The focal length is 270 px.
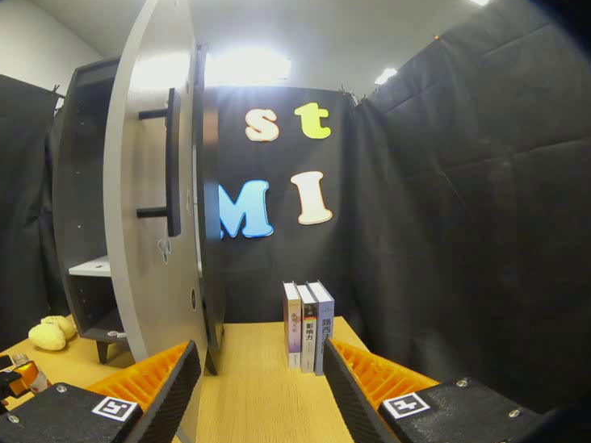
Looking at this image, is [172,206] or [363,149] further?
[363,149]

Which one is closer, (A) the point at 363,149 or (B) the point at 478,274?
(B) the point at 478,274

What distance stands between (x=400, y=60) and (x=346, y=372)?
3.075 metres

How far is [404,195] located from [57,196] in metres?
1.152

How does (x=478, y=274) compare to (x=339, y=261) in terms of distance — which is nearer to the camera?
(x=478, y=274)

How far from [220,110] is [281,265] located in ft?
3.008

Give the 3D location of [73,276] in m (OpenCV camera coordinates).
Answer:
(-0.552, 0.156, 0.467)

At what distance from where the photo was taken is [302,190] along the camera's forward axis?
120.1 centimetres

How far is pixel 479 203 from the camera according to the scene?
2.073 ft

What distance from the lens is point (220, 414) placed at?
387mm

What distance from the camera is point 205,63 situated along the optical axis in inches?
18.16

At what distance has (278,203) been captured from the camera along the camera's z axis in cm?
117.3

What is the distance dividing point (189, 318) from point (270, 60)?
8.976 feet

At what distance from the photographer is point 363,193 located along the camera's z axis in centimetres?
119.0

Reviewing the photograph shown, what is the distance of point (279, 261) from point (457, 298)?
74.9 cm

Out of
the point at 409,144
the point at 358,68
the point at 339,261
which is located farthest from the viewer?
the point at 358,68

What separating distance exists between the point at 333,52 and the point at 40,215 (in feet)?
9.110

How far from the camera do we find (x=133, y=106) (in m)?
0.157

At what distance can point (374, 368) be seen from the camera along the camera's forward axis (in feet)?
0.345

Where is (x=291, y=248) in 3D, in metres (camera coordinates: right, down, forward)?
(-0.018, 0.138, 1.151)

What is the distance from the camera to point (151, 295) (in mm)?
196

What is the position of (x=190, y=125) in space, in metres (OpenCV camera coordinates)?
(-0.199, -0.218, 0.452)

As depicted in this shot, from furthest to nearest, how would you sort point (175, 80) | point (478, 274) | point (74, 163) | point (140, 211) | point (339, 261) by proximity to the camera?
1. point (339, 261)
2. point (478, 274)
3. point (74, 163)
4. point (175, 80)
5. point (140, 211)
